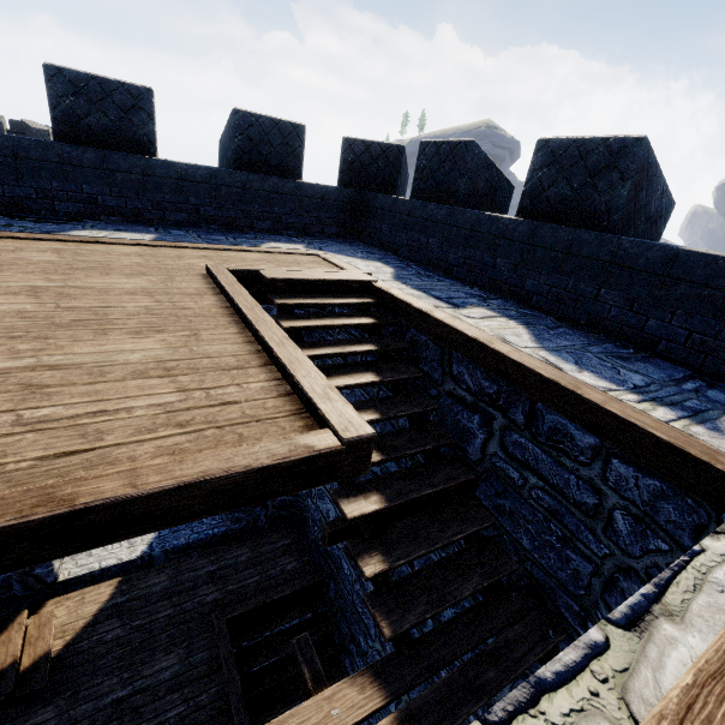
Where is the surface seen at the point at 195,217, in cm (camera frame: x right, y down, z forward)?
(-295, -256, 677)

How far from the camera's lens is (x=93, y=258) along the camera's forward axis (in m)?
4.03

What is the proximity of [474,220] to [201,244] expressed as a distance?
12.8ft

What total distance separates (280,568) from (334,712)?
5.86 metres

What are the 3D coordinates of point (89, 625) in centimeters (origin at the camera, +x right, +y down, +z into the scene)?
(-444, 428, 630)

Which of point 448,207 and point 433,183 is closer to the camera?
point 448,207

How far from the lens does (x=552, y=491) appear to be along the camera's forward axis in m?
3.25

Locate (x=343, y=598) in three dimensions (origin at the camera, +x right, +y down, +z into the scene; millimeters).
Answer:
(-343, 4374, 7174)

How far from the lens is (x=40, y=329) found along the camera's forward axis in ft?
7.90

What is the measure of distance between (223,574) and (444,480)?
596 centimetres

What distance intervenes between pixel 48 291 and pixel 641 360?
5.16 m

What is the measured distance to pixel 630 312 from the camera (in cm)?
393

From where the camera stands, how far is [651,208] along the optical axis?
14.7 ft

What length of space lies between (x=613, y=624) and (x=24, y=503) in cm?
185

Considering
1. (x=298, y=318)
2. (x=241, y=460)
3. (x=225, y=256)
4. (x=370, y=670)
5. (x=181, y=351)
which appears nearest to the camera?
(x=241, y=460)

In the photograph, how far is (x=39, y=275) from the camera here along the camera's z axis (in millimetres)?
3299

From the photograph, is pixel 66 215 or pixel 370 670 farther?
pixel 66 215

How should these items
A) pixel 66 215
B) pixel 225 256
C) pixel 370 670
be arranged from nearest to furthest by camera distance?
pixel 370 670 < pixel 225 256 < pixel 66 215

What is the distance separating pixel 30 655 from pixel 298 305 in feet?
21.9

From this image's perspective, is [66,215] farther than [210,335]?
Yes

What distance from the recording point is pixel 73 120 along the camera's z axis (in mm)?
5683

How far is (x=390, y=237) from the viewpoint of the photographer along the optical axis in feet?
24.1

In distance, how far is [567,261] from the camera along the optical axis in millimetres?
4441
